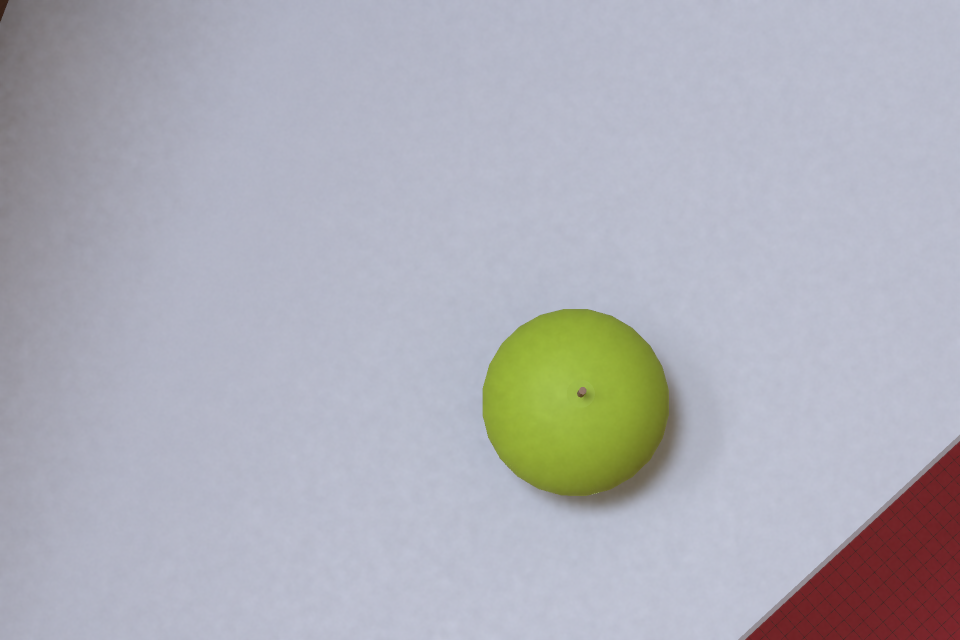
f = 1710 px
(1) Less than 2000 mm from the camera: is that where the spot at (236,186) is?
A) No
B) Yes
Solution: B
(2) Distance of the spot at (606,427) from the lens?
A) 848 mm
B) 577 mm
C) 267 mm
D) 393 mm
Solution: B
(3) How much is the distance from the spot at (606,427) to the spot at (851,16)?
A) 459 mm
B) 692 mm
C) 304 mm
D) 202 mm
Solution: D
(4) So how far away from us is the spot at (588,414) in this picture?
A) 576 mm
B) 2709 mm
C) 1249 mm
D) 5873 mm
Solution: A
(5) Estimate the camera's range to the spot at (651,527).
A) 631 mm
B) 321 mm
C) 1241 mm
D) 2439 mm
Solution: A
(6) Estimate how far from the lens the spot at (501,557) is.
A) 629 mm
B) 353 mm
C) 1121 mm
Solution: A
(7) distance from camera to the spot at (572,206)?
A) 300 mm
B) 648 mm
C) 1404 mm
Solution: B
